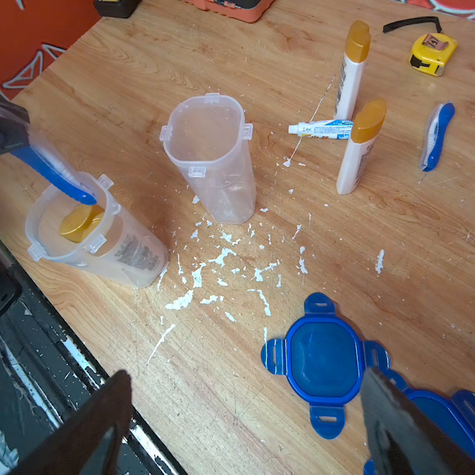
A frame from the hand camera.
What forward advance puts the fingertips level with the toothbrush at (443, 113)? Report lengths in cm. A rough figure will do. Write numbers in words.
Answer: Thirty-two centimetres.
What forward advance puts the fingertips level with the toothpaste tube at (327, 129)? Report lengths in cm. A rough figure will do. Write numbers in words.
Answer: Thirty-four centimetres.
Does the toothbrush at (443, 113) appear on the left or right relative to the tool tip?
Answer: Right.
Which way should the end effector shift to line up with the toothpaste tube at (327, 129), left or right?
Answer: Right.
